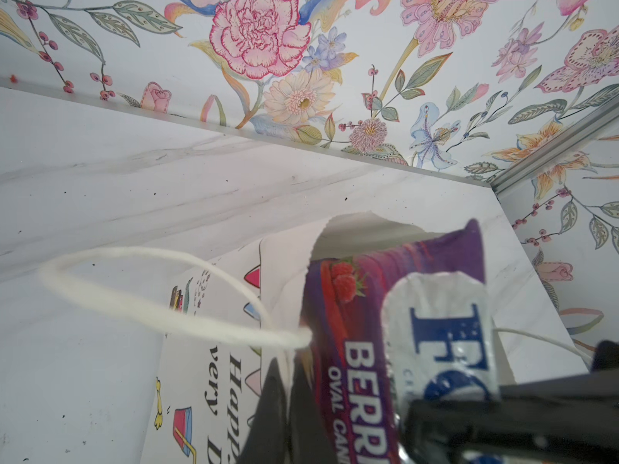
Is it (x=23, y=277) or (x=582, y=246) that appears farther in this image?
(x=582, y=246)

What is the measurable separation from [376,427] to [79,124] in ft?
1.777

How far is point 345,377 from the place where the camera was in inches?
3.94

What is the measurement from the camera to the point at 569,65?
0.547m

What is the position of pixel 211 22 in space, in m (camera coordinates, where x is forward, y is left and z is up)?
(0.383, 0.153, 0.304)

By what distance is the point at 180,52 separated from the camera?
0.407 metres

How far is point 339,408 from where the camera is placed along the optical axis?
99mm

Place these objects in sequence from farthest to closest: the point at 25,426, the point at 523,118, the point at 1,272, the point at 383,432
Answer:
the point at 523,118
the point at 1,272
the point at 25,426
the point at 383,432

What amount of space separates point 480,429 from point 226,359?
0.369 feet

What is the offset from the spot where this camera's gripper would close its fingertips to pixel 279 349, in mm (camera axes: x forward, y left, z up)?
(3, 2, 7)

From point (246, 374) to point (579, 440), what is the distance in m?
0.110

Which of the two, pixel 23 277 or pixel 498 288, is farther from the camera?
pixel 498 288

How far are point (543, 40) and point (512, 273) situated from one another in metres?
0.434

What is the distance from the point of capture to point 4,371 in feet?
0.781

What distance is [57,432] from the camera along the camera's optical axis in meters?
0.237

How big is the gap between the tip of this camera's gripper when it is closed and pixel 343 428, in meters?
0.028

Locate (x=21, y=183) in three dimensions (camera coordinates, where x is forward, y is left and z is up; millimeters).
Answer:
(315, 389, 61)

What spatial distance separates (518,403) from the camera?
8.4cm

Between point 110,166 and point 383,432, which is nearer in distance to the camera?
point 383,432

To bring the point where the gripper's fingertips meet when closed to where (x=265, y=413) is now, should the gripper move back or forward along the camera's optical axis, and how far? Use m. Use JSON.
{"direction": "back", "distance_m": 0.026}

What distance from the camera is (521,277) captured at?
2.095 feet

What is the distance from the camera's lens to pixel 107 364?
274 mm

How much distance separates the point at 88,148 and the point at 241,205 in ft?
0.820

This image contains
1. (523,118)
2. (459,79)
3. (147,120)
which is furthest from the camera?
(523,118)

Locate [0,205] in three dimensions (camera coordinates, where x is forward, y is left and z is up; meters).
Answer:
(0.296, 0.394, 0.032)

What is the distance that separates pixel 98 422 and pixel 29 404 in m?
0.066

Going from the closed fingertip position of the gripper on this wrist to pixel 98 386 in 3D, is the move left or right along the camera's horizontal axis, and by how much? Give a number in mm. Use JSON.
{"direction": "left", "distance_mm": 218}
